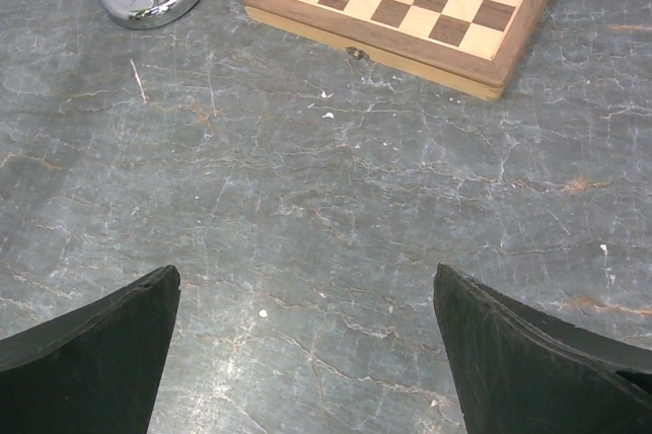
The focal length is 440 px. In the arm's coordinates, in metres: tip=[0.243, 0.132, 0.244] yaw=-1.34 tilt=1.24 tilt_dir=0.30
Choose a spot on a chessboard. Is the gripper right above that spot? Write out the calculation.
Chessboard: pixel (443, 28)
Spot straight below the gripper: (360, 338)
Gap right in the picture ≈ 0.093 m
Gap up in the picture ≈ 0.281 m
Picture right, in the arm's axes = (cos(yaw), sin(yaw)) = (cos(-1.34), sin(-1.34)) = (0.229, -0.973)
Picture up, in the arm's axes = (-sin(yaw), cos(yaw)) = (0.973, 0.229)
Move = gap right × picture right + gap up × picture up = 0.093 × (0.229, -0.973) + 0.281 × (0.973, 0.229) = (0.295, -0.026) m
Goal = tip + move = (0.243, 0.132) + (0.295, -0.026) = (0.538, 0.106) m
Distance to move = √(0.295² + (-0.026)²) = 0.296 m
Lined up (within 0.02 m)? 0.296 ≥ 0.02, so no
